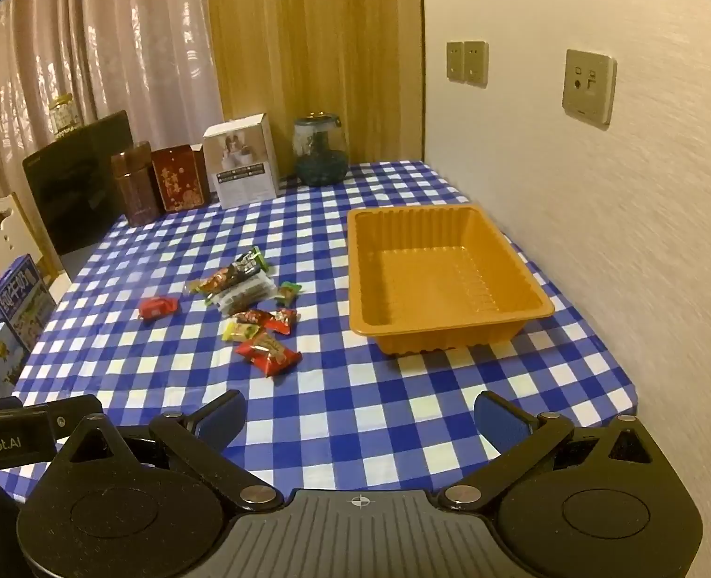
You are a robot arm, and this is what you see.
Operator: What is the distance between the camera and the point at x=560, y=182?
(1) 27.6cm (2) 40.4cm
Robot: 2
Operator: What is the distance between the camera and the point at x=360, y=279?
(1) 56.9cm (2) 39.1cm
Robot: 2
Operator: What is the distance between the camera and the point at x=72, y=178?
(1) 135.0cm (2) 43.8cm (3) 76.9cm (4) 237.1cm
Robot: 3
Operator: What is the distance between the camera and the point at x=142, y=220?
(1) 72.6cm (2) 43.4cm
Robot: 1
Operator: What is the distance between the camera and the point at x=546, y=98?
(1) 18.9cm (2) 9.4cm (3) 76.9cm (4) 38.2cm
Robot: 4
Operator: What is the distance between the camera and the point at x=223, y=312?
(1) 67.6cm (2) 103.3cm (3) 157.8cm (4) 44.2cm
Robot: 4
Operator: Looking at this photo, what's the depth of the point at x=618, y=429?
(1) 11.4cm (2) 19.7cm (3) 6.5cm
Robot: 3
